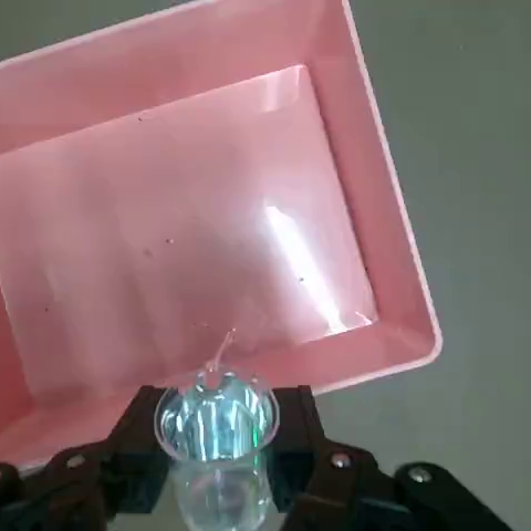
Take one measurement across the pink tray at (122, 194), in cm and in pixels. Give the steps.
Actual span: about 24.9 cm
Opposite edges: (84, 36), (178, 373)
Span in pixels = sqrt((178 - 84)^2 + (373 - 36)^2) = 350 px
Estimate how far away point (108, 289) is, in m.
0.355
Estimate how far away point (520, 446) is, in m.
0.348
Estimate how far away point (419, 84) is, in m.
0.345
